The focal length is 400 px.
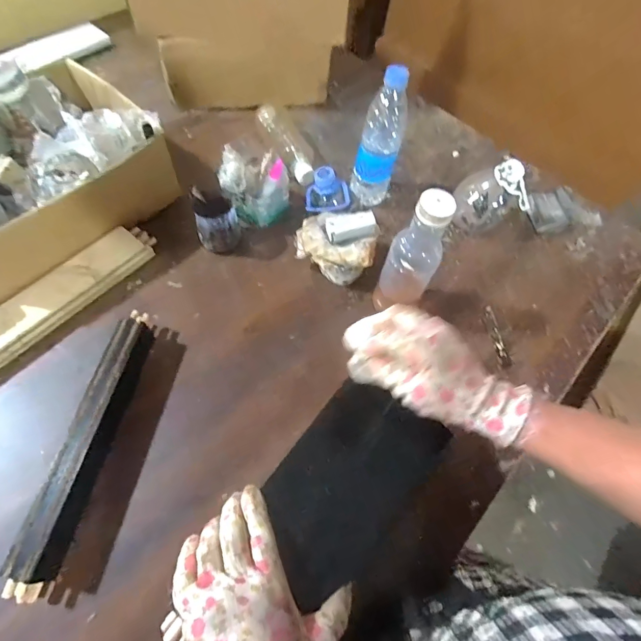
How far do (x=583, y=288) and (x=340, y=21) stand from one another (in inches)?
23.71

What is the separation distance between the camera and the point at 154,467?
1.534 feet

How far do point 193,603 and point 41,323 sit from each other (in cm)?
39.9

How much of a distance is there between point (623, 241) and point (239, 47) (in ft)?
2.479

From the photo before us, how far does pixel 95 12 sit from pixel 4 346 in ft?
3.809

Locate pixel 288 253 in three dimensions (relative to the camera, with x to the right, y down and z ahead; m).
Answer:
(-0.050, -0.105, 0.622)

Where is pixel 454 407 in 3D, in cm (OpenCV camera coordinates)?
(11.4, 7.4, 33.7)

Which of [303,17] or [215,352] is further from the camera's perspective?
[303,17]

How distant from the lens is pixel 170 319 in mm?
562

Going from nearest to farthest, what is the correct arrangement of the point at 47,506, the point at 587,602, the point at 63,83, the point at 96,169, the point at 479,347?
the point at 587,602, the point at 47,506, the point at 96,169, the point at 479,347, the point at 63,83

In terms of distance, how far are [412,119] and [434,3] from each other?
104.1 cm

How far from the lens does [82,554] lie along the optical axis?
16.28 inches

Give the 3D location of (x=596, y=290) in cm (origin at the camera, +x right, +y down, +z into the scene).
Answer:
(44.7, -4.8, 64.5)

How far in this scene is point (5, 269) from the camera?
0.511 metres

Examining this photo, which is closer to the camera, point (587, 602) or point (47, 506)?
point (587, 602)

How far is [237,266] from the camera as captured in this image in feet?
1.999

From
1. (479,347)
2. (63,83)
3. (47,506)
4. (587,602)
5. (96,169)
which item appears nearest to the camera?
(587,602)

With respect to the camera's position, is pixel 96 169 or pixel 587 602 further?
pixel 96 169

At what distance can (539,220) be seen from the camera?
27.59 inches

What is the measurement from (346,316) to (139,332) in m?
0.282

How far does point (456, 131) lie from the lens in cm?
80.7

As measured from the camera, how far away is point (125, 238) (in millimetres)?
575

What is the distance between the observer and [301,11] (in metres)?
0.663
